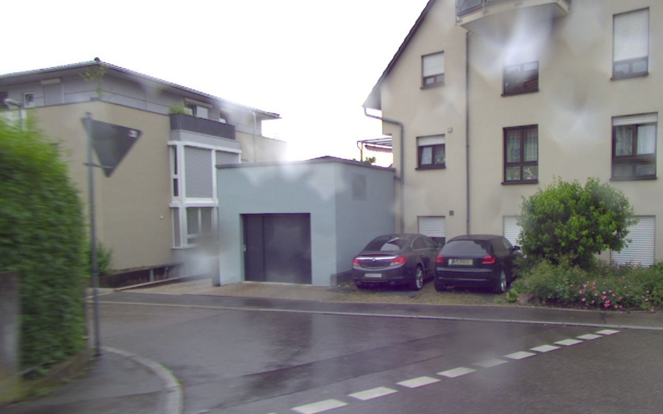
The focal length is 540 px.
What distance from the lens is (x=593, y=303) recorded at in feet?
36.5

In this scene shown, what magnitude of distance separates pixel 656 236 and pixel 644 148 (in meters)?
2.46

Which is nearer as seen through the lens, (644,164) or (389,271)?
(389,271)

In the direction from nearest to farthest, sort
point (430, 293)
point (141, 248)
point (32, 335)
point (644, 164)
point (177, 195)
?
point (32, 335) → point (430, 293) → point (644, 164) → point (141, 248) → point (177, 195)

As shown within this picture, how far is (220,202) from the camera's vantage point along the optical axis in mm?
17399

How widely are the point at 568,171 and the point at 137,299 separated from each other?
42.8 feet

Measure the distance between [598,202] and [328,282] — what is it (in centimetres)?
750

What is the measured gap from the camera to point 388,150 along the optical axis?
24.6m

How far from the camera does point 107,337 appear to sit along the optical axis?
9156mm

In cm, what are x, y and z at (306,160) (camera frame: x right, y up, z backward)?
(-72, 129, -1597)

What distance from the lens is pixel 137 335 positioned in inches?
368

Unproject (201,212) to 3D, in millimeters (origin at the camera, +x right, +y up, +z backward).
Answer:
(-6154, -256, -25903)

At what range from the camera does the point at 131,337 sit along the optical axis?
916cm

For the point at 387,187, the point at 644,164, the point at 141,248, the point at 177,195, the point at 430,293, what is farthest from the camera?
the point at 177,195

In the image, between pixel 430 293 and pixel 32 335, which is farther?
pixel 430 293

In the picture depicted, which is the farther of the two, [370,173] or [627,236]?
[370,173]

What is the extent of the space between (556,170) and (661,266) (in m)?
5.04

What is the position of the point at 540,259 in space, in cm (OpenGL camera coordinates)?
(521, -127, -1321)

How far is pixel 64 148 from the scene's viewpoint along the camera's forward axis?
6444 mm

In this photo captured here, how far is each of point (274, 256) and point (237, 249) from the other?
1.23 meters

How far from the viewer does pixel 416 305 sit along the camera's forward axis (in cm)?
1183

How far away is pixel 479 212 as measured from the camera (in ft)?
58.9

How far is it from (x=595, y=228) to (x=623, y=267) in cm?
191
